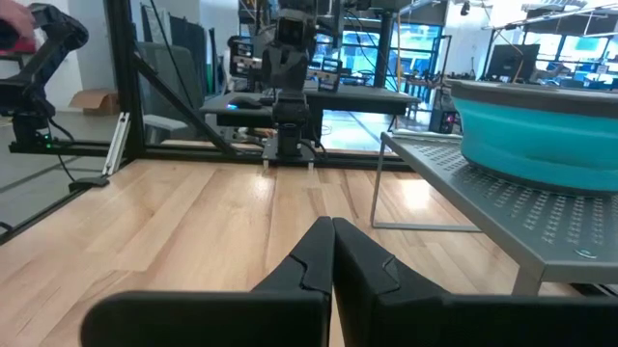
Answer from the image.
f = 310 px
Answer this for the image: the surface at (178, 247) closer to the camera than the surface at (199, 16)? yes
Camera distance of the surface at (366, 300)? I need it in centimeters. ~6.3 cm
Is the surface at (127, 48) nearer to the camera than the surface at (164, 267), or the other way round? the surface at (164, 267)
